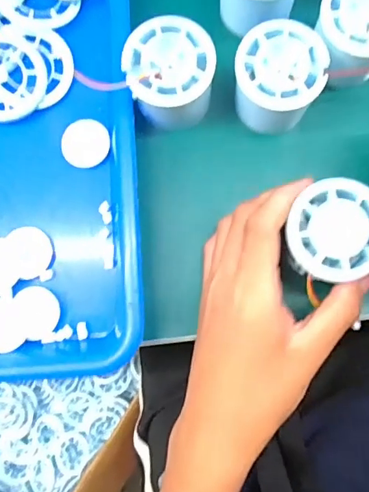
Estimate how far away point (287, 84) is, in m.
0.281
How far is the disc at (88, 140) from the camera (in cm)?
30.8
